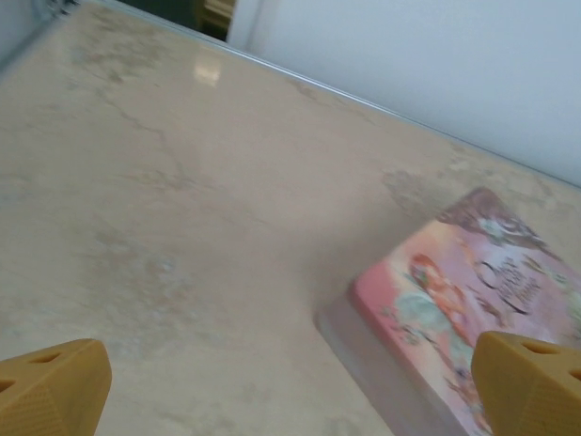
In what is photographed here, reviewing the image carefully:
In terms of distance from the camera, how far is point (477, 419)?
0.255 metres

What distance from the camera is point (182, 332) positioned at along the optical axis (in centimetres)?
30.0

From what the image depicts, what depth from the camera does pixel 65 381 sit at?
7.7cm

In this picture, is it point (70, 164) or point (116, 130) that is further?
point (116, 130)

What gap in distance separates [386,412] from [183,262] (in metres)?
0.221

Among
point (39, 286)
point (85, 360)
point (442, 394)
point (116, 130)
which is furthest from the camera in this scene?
point (116, 130)

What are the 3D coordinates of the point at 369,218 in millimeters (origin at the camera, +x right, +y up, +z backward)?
(95, -1, -448)

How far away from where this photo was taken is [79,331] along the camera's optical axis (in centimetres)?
27.4

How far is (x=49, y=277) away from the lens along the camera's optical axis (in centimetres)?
28.6

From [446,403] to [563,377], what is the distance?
0.714 feet

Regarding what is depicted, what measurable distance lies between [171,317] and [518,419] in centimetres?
27.3

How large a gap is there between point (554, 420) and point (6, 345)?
0.315 metres

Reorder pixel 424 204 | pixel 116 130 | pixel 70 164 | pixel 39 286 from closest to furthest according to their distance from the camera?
pixel 39 286
pixel 70 164
pixel 116 130
pixel 424 204

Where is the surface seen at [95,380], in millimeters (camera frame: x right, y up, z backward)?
(-48, -40, -88)

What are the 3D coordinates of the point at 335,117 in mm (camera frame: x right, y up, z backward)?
(65, 146, -536)

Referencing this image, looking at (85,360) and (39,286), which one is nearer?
(85,360)

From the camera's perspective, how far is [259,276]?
0.353 m

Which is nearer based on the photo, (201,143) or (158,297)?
(158,297)

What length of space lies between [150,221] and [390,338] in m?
0.235

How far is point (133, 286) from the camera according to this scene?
30.7 centimetres

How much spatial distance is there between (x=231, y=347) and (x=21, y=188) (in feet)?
0.764

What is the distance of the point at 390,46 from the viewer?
59.6 cm

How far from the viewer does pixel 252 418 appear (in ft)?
0.929
